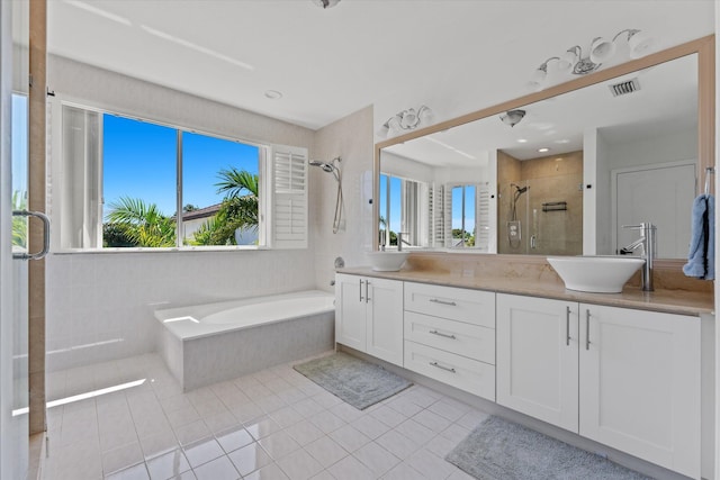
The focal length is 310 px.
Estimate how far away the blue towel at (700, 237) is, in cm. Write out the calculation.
Opposite edges: (699, 194), (698, 278)
True size ≈ 36.1 cm
Apparent size = √((699 - 698)² + (278 - 194)²) = 84 px
Distance = focal length × true size / apparent size = 310 × 36.1 / 84 = 133.2 cm
